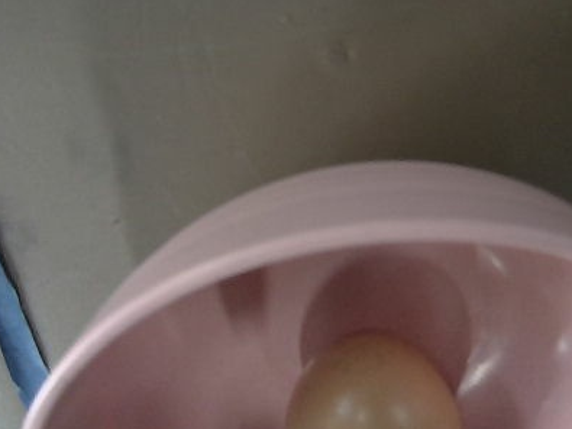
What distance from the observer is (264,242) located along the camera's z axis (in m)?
0.09

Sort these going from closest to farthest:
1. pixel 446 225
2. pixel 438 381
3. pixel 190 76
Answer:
pixel 446 225, pixel 190 76, pixel 438 381

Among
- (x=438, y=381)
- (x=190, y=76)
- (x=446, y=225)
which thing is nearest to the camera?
(x=446, y=225)

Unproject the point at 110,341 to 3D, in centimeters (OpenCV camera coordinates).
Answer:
(-2.5, 1.8, 9.8)

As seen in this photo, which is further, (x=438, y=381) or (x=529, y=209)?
(x=438, y=381)

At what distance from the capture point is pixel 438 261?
5.89 inches

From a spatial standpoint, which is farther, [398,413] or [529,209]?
[398,413]

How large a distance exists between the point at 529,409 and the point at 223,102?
10.5 cm

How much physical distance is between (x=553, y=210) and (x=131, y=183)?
89 mm

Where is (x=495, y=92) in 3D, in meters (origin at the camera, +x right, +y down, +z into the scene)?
(0.043, -0.025, 0.134)

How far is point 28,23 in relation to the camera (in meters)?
0.13

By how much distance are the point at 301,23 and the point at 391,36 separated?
0.02 meters

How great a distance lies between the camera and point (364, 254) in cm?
15.0

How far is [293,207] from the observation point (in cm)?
9.7

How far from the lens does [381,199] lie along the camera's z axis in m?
0.09

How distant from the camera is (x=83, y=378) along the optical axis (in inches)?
4.71

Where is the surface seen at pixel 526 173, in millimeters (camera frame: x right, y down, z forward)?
(53, -9, 144)

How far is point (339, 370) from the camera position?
151mm

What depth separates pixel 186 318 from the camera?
0.479 feet

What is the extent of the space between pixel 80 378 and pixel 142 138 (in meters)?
0.05

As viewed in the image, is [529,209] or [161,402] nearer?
[529,209]

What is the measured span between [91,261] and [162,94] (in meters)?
0.05

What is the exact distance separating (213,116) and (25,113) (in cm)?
3.7
